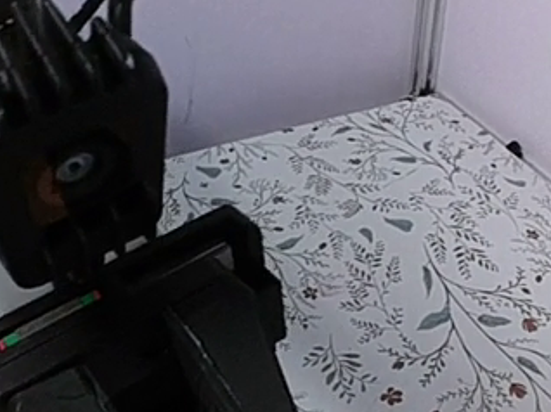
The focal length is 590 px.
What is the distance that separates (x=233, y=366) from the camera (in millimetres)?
129

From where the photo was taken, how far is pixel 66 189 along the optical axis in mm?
95

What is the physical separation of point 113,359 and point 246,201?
502 millimetres

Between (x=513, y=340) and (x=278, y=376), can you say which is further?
(x=513, y=340)

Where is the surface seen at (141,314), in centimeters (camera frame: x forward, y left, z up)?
(13.7, 3.2, -2.6)

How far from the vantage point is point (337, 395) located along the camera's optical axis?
443mm

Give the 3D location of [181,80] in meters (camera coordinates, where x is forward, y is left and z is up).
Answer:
(0.720, 0.118, 0.156)

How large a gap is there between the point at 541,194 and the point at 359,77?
32.2cm

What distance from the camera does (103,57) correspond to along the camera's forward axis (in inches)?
3.33

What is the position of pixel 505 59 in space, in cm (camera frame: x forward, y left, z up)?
(70.5, -29.5, 18.8)

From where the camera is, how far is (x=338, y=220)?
0.61 m

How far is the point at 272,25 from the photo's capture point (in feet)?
2.38

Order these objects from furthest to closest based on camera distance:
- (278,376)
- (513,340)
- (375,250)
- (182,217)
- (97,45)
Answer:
(182,217), (375,250), (513,340), (278,376), (97,45)

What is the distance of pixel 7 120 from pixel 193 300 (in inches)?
2.91

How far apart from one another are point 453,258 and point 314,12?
0.38 meters

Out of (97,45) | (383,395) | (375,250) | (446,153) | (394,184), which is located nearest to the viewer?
(97,45)

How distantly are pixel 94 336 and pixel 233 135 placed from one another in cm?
68.2

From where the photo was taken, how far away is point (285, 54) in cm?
76.1

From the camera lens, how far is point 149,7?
64.8 cm

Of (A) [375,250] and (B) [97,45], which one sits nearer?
(B) [97,45]

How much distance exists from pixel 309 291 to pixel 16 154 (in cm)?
46.2

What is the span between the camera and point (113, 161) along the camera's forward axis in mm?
97

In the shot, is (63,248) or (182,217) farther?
(182,217)
